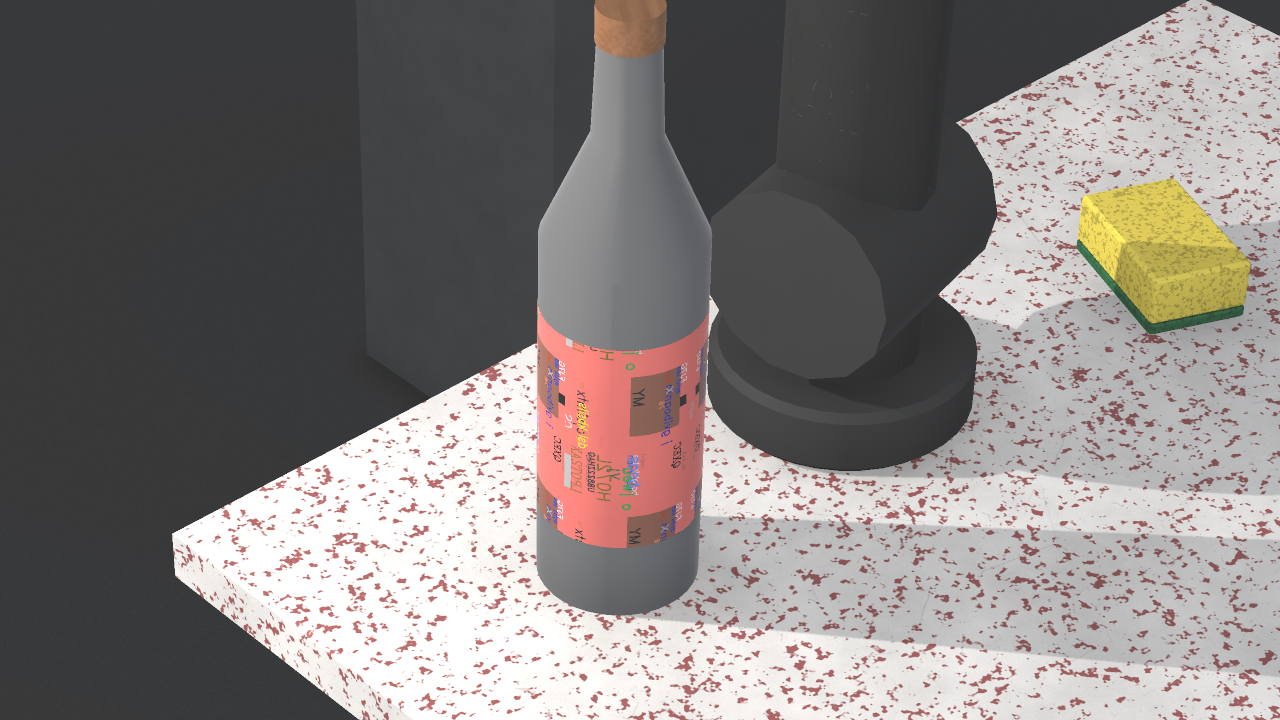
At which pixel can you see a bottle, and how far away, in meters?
(622, 342), 1.464 meters

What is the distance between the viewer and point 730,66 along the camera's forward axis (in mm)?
3718

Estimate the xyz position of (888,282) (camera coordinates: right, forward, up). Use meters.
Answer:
(0.116, 1.577, 0.036)

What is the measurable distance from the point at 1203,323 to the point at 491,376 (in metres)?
0.371

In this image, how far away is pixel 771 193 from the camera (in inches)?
62.24

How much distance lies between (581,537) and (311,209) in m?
1.976

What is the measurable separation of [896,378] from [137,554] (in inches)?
58.66

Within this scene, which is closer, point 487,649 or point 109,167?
point 487,649

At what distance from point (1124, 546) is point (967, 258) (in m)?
0.161

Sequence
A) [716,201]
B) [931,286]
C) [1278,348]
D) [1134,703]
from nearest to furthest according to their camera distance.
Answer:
1. [1134,703]
2. [931,286]
3. [1278,348]
4. [716,201]

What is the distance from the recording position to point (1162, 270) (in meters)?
1.732

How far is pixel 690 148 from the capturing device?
3581 millimetres

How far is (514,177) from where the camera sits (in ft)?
9.708

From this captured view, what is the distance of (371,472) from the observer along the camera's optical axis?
1.637m

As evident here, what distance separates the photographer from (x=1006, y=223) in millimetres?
1826

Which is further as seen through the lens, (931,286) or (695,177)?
(695,177)

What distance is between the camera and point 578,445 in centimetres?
150.3

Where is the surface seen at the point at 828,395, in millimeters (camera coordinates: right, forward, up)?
(91, 1637, -17)
